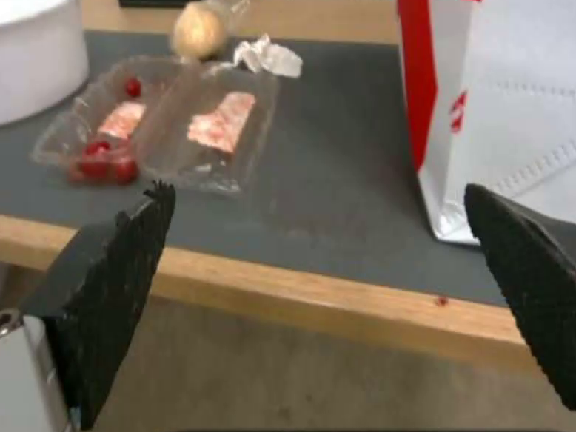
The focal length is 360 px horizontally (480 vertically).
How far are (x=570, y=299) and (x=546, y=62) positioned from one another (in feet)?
0.515

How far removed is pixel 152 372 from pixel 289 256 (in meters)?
1.069

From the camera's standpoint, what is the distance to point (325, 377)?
3.735 ft

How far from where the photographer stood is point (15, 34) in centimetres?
39.1

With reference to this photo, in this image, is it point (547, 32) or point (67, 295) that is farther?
point (547, 32)

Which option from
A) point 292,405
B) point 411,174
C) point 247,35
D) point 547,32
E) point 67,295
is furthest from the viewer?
point 292,405

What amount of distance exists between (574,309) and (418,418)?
109.7 cm

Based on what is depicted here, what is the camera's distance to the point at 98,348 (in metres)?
0.085

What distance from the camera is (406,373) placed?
1.131m

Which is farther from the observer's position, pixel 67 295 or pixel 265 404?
pixel 265 404

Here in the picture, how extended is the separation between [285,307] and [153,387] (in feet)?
3.441

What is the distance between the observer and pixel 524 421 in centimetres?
103.3

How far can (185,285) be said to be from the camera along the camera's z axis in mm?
274

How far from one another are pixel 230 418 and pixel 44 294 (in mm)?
1075

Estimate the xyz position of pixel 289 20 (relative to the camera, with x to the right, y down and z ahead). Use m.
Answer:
(0.003, -0.273, 0.656)

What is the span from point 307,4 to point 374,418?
0.856 metres

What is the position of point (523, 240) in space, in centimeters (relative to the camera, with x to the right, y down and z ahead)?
(6.4, 0.5, 9.6)

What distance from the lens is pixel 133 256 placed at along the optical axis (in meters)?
0.100

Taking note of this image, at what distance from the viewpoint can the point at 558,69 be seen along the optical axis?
0.626ft

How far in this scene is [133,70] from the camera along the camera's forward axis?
1.592 ft

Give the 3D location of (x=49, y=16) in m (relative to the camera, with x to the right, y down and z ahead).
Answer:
(-0.281, -0.176, 0.419)

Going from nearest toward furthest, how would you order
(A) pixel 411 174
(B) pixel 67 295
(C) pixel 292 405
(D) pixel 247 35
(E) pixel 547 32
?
(B) pixel 67 295, (E) pixel 547 32, (A) pixel 411 174, (D) pixel 247 35, (C) pixel 292 405
